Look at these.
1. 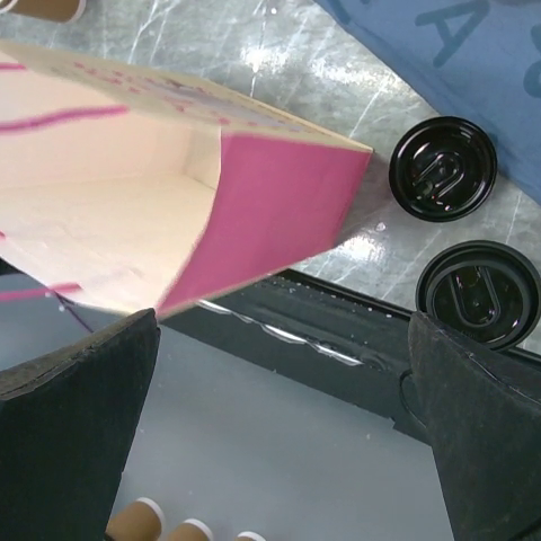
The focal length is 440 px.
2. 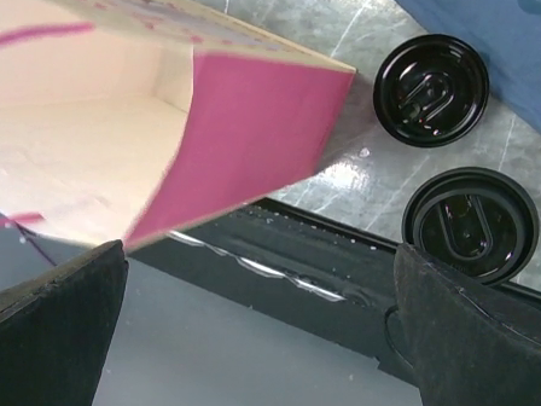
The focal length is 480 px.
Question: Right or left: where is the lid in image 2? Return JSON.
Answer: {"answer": "right"}

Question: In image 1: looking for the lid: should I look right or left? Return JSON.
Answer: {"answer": "right"}

